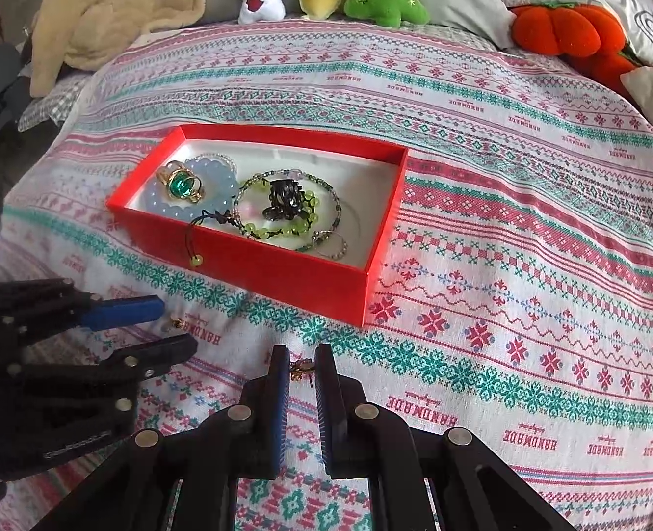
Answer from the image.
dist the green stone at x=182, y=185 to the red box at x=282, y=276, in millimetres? 96 mm
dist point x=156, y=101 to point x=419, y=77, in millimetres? 326 mm
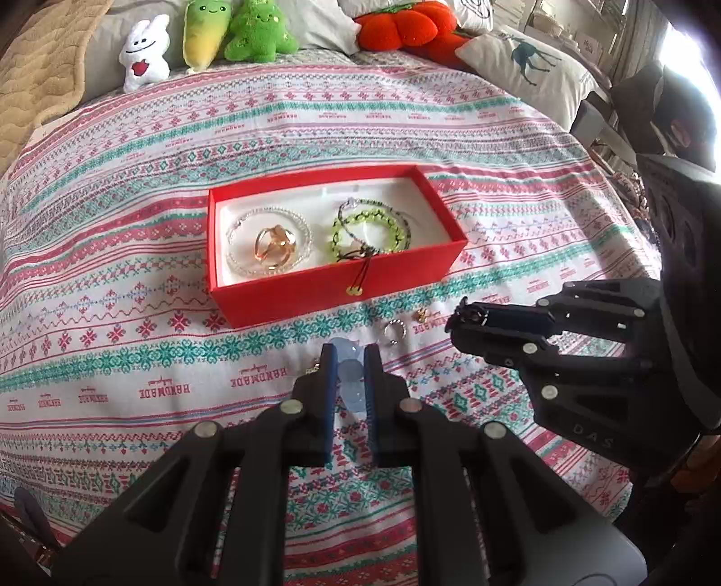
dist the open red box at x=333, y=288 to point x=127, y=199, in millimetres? 238 mm
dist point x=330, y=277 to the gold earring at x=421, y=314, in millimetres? 86 mm
